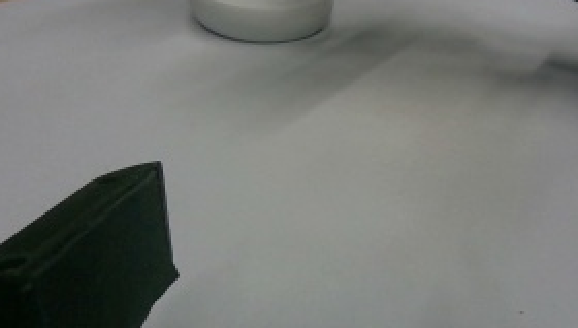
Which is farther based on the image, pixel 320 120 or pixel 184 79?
pixel 184 79

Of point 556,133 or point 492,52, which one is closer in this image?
point 556,133

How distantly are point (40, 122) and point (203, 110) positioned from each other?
89mm

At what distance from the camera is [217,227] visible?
21.1 cm

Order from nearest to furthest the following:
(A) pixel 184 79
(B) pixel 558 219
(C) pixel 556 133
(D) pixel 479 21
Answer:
(B) pixel 558 219 → (C) pixel 556 133 → (A) pixel 184 79 → (D) pixel 479 21

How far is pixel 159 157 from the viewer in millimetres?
249

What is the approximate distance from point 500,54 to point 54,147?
32.7cm

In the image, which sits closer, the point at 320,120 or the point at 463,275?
the point at 463,275

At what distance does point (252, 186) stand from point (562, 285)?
0.500 ft

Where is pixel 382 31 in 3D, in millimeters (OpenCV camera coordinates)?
(82, -114, 380)

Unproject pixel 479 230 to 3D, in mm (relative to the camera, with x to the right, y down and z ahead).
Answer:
(93, 32, 209)

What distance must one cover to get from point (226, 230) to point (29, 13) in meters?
0.292

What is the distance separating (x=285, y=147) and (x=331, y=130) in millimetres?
31

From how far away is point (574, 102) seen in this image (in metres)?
0.301

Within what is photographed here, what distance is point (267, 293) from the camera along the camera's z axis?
184mm

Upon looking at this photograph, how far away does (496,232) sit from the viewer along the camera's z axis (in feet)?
0.682

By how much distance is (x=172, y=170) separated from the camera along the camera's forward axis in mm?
242

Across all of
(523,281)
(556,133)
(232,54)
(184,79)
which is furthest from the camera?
(232,54)

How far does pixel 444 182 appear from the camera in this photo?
23.5 cm

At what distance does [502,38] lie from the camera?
1.250ft

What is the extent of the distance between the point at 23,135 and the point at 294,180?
151 millimetres

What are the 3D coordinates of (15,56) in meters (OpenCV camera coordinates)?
(-0.184, -0.073, 0.330)

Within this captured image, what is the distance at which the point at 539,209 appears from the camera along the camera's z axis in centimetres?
21.9
